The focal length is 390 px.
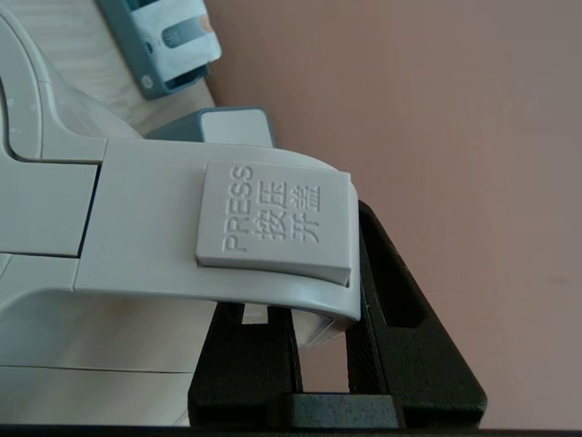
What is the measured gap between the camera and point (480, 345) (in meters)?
0.554

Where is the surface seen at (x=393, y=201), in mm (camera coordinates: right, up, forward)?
(128, 21, 490)

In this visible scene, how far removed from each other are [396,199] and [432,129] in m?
0.098

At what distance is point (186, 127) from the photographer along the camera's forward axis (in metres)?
0.350

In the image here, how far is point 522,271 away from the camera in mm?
472

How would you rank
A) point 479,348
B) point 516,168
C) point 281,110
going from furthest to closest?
point 479,348
point 281,110
point 516,168

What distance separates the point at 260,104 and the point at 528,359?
0.495m

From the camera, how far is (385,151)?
1.504ft

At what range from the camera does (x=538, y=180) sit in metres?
0.410

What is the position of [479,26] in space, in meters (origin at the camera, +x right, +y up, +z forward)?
(0.172, 0.175, 0.357)

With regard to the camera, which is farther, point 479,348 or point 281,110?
point 479,348

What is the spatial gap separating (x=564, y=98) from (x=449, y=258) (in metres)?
0.219

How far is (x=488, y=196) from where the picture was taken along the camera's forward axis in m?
0.439

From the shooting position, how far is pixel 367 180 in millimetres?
489

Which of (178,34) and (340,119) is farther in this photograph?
(340,119)

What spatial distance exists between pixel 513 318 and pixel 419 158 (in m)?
0.251

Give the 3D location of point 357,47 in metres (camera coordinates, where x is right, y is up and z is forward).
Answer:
(0.070, 0.178, 0.408)

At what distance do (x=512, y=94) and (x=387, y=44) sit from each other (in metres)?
0.130

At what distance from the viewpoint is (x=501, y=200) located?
17.17 inches

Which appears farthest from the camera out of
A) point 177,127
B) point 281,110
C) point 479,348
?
point 479,348

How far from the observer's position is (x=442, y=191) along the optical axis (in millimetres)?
458

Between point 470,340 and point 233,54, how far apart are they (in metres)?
0.500

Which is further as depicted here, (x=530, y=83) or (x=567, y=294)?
(x=567, y=294)
